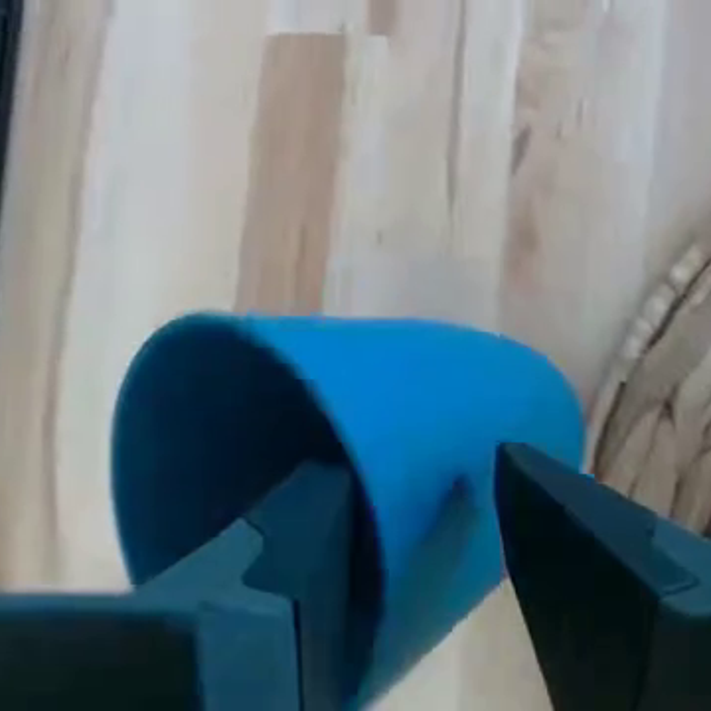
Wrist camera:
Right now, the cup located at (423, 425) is 1.0 cm from the gripper tips.
